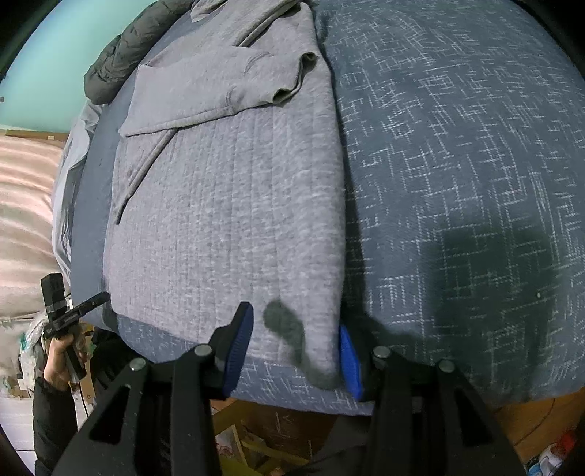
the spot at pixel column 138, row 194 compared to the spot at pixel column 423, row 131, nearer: The spot at pixel column 423, row 131.
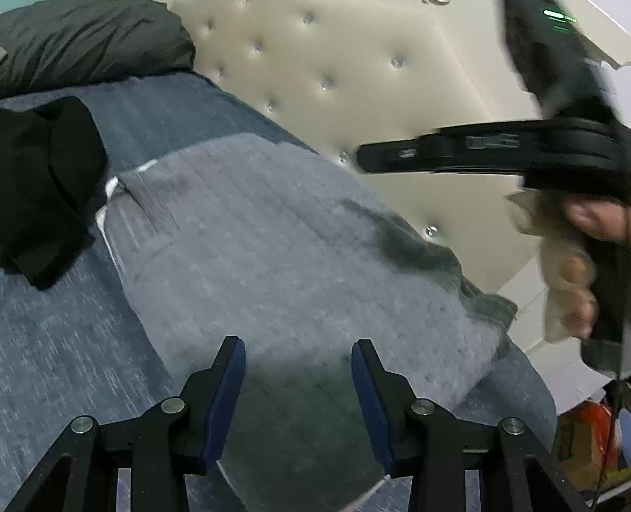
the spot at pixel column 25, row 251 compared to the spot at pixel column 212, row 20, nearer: The spot at pixel column 25, row 251.
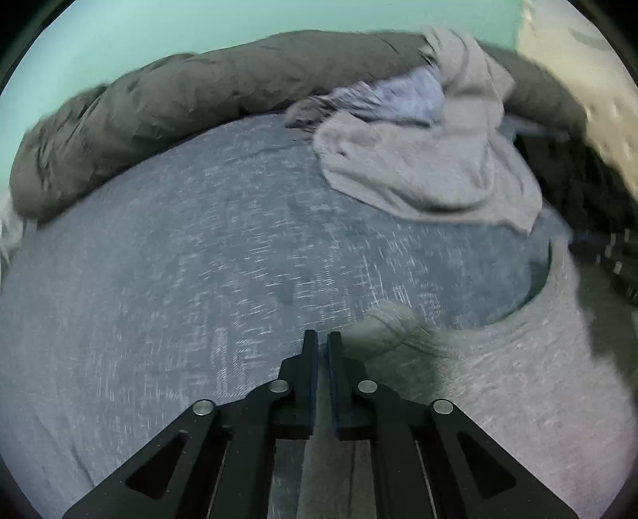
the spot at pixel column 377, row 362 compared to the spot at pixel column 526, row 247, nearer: The spot at pixel column 377, row 362.
